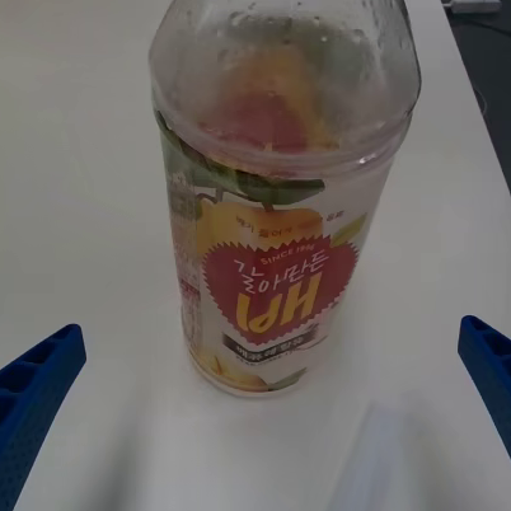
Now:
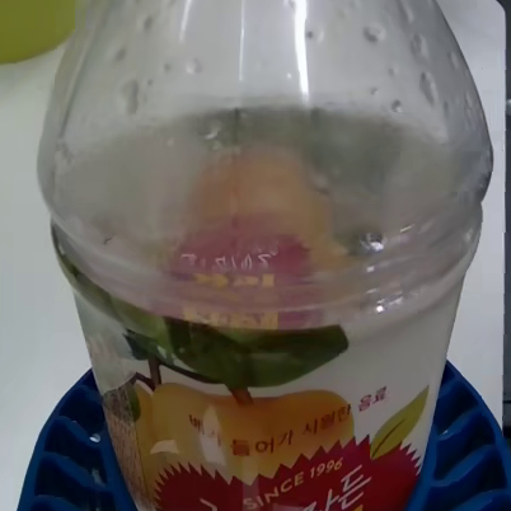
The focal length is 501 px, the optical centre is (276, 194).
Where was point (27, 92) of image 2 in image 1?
out of view
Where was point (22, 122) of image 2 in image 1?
out of view
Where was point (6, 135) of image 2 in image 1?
out of view
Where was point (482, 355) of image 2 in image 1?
[446, 91]
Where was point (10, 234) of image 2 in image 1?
out of view
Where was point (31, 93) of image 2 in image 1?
out of view
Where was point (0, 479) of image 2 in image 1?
out of view
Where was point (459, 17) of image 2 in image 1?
out of view
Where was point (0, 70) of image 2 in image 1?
out of view
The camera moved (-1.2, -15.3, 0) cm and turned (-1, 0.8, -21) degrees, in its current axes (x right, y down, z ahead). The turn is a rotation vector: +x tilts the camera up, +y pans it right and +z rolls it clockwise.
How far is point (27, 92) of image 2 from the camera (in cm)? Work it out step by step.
Same point in image 1: out of view, so can't triangulate
Depth: about 37.7 cm
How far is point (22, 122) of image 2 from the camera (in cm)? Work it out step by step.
Same point in image 1: out of view, so can't triangulate
Depth: about 36.1 cm
